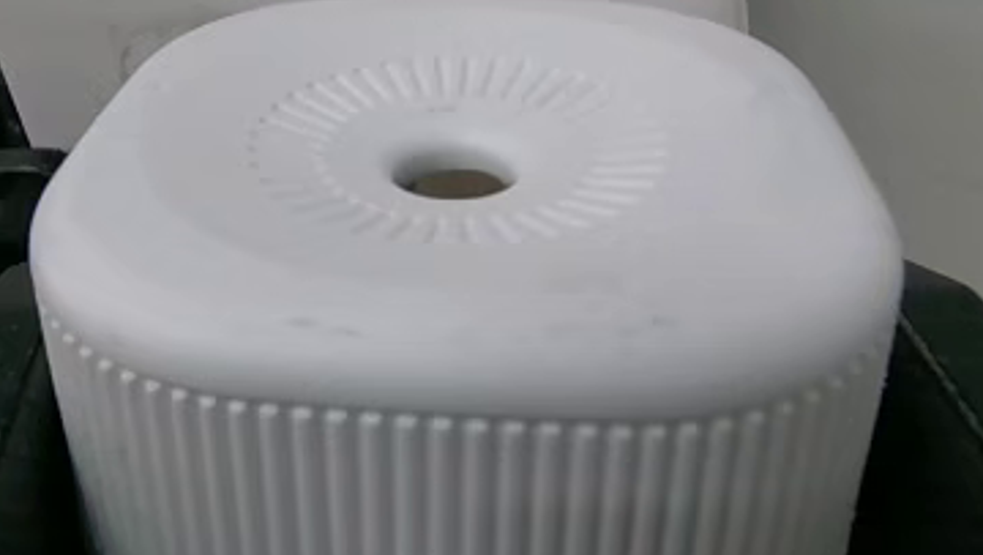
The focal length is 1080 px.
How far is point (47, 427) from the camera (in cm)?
7.1
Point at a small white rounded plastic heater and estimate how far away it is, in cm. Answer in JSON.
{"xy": [471, 318], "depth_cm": 5.9}
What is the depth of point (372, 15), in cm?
9.6
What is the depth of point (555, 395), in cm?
5.7
